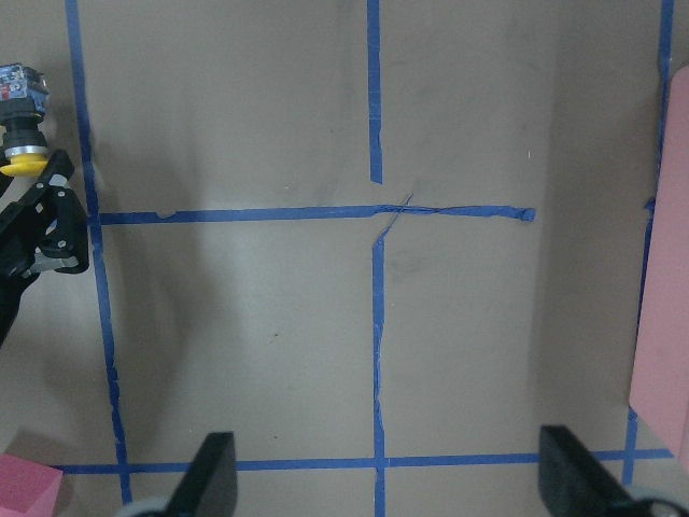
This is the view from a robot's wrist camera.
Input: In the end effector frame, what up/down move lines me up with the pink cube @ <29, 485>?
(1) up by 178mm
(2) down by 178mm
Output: (2)
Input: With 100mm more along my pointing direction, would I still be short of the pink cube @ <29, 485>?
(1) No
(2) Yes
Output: (2)
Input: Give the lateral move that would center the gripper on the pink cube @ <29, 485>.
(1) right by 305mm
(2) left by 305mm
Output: (2)
